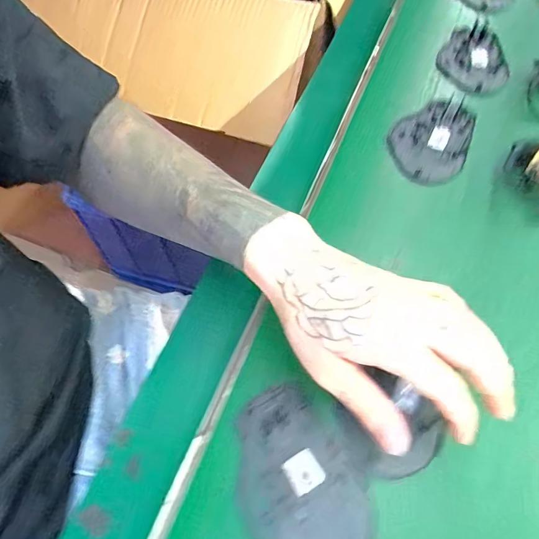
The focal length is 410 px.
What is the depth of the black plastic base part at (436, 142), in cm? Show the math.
Endpoints: (386, 140), (471, 140)
Actual size: about 8.4 cm
Size in the image = 471 - 386 = 85 px
Distance from the camera = focal length * actual size / size in the image = 410 * 8.4 / 85 = 40.5 cm
